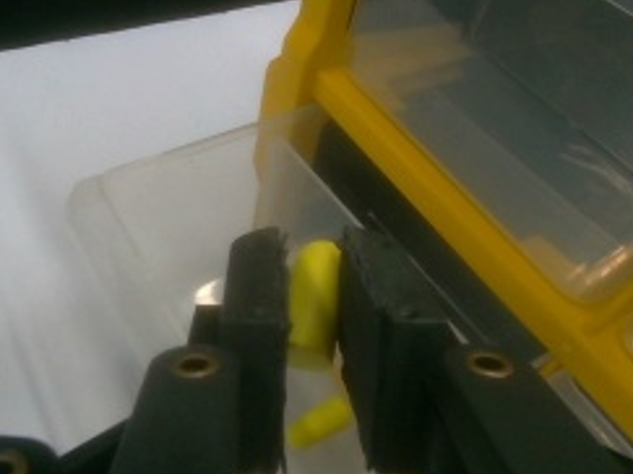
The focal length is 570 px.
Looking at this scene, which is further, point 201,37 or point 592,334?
point 201,37

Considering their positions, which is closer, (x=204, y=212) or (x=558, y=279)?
(x=558, y=279)

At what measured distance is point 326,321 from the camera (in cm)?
9.1

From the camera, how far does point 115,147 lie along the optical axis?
327mm

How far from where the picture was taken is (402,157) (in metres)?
0.184

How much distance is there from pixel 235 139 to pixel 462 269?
0.088 meters

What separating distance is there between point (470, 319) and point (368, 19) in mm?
102

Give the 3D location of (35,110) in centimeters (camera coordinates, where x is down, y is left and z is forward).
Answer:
(-7.9, 17.4, 33.4)

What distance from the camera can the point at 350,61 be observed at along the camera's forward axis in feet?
0.654

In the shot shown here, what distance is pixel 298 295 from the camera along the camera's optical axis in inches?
3.56

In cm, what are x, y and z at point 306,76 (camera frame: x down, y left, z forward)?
(-5.7, 0.4, 20.2)

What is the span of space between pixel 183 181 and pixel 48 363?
11.0 centimetres

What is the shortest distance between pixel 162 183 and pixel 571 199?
0.124 m

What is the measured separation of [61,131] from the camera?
0.326 meters

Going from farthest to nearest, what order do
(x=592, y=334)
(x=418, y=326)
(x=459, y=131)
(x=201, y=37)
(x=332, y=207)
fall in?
(x=201, y=37) → (x=332, y=207) → (x=459, y=131) → (x=592, y=334) → (x=418, y=326)

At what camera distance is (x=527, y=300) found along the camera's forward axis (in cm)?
15.8

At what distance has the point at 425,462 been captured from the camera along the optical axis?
77 mm

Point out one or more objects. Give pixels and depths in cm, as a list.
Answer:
- drawer (152, 222): 19.6 cm
